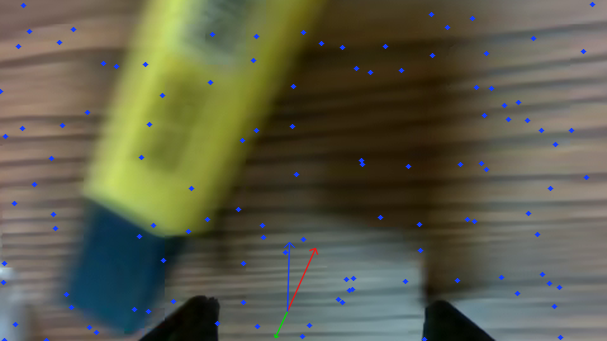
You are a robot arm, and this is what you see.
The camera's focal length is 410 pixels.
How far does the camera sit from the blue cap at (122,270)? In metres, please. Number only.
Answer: 0.094
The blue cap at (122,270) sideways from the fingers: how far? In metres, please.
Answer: left by 0.046
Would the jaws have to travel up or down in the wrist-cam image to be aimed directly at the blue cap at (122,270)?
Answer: up
